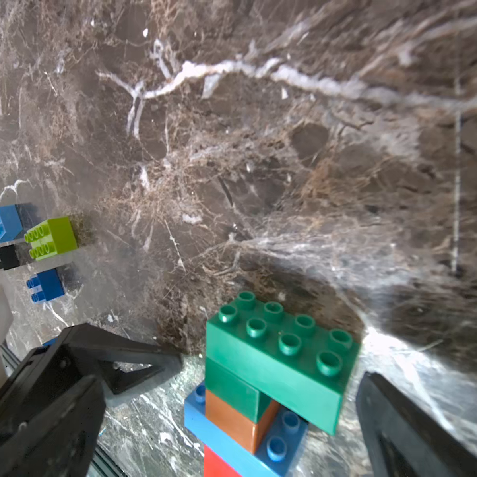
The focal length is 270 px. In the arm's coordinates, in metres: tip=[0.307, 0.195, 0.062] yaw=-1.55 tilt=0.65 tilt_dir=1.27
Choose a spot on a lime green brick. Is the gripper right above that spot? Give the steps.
Lime green brick: at (295, 358)
Spot straight below the gripper: (263, 355)
Error right in the image ≈ 0.011 m
Error up in the image ≈ 0.001 m
Image right, in the arm's axes = (cos(yaw), sin(yaw)) = (cos(-1.55), sin(-1.55)) = (0.021, -1.000)
Image up, in the arm's axes = (-sin(yaw), cos(yaw)) = (1.000, 0.021)
Move = error right × image right + error up × image up = 0.011 × (0.021, -1.000) + 0.001 × (1.000, 0.021) = (0.001, -0.011) m
New position = tip + move = (0.307, 0.195) + (0.001, -0.011) = (0.308, 0.184) m
Length of the move = √(0.001² + (-0.011)²) = 0.011 m
Lined up (within 0.02 m)? 0.011 < 0.02, so yes
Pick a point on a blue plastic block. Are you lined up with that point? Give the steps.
Blue plastic block: at (276, 456)
Spot straight below the gripper: (263, 355)
Error right in the image ≈ 0.006 m
Error up in the image ≈ -0.052 m
Image right, in the arm's axes = (cos(yaw), sin(yaw)) = (cos(-1.55), sin(-1.55)) = (0.021, -1.000)
Image up, in the arm's axes = (-sin(yaw), cos(yaw)) = (1.000, 0.021)
Move = error right × image right + error up × image up = 0.006 × (0.021, -1.000) + (-0.052) × (1.000, 0.021) = (-0.052, -0.007) m
New position = tip + move = (0.307, 0.195) + (-0.052, -0.007) = (0.255, 0.188) m
Length of the move = √((-0.052)² + (-0.007)²) = 0.052 m
Lined up (within 0.02 m)? 0.052 ≥ 0.02, so no
